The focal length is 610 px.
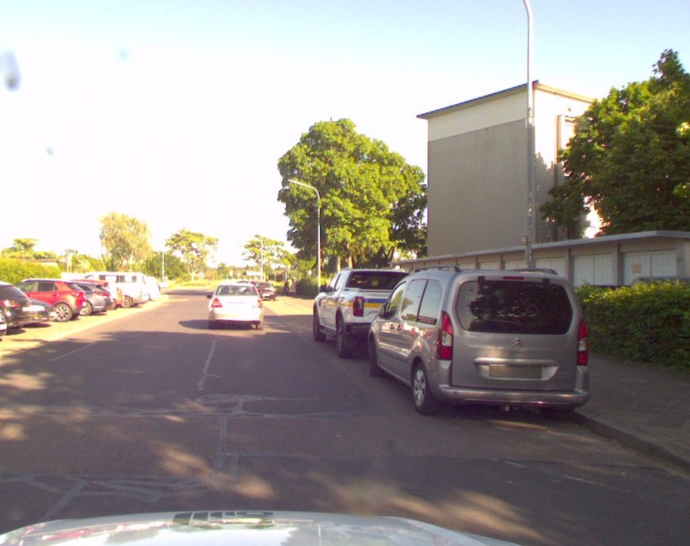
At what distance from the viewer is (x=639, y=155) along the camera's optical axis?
120 feet

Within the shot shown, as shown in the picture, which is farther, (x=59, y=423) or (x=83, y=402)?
(x=83, y=402)

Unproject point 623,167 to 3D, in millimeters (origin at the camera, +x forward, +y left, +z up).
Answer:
(37070, -14274, 5598)

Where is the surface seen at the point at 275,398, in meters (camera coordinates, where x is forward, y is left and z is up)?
(8.12, 0.98, -1.64)

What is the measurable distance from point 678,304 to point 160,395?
8276 mm

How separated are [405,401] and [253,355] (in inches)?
190

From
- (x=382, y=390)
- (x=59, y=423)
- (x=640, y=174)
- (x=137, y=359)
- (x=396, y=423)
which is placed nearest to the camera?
(x=59, y=423)

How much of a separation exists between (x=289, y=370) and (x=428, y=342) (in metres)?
3.74

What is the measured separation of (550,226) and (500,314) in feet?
154

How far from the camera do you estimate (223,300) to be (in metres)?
17.6

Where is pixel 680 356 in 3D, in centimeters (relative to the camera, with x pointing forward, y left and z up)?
(1108, -508, -130)

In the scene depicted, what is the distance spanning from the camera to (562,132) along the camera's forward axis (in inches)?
2077

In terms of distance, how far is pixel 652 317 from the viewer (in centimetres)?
1143

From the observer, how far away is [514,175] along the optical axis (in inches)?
2072

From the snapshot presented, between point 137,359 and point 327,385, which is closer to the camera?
point 327,385

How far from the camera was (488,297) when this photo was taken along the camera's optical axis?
747 cm

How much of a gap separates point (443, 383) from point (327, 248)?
43188 mm

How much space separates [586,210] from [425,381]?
44.1 metres

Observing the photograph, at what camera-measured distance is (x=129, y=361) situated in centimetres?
1110

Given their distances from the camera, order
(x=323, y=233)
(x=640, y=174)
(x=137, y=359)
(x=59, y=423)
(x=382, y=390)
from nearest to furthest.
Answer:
(x=59, y=423) → (x=382, y=390) → (x=137, y=359) → (x=640, y=174) → (x=323, y=233)

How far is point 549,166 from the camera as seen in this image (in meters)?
52.1

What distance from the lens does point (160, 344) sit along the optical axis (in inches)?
563

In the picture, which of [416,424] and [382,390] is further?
[382,390]
